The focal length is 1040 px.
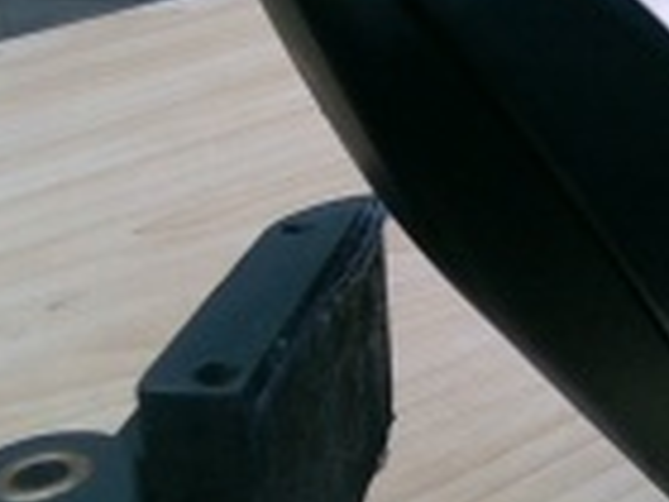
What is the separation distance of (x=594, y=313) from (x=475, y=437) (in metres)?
0.226

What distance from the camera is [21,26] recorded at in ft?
6.160

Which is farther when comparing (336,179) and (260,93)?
(260,93)

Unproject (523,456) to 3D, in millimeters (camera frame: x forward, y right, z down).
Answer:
(294, 54, 59)

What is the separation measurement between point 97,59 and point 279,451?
457 mm

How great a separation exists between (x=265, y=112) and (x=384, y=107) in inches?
14.97

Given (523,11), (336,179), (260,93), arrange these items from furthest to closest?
(260,93), (336,179), (523,11)

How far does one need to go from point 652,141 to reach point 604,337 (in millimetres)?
18

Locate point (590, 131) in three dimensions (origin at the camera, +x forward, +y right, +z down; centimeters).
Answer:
(7.4, 1.9, -0.9)

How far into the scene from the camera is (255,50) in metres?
0.494

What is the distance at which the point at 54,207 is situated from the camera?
42.4 centimetres

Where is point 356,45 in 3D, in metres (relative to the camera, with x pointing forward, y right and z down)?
(0.068, 0.002, -0.013)

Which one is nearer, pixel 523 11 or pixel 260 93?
pixel 523 11

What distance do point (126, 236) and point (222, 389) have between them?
33.7 cm

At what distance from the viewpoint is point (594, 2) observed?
7.1cm

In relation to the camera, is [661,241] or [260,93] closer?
[661,241]

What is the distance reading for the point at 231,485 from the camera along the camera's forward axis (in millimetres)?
73

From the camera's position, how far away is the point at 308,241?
0.312ft

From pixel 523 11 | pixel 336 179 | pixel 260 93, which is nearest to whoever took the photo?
pixel 523 11

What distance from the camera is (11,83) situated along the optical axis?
50.2 centimetres

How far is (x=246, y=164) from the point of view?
0.426 m

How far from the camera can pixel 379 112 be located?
0.077 meters
